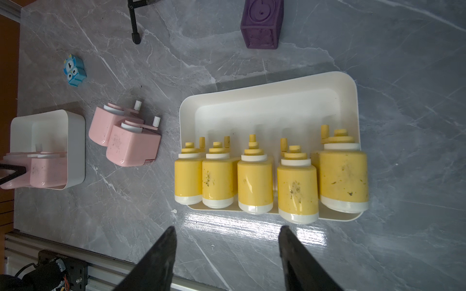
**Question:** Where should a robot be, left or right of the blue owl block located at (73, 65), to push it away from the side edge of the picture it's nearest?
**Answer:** left

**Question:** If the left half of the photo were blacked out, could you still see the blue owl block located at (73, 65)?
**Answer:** no

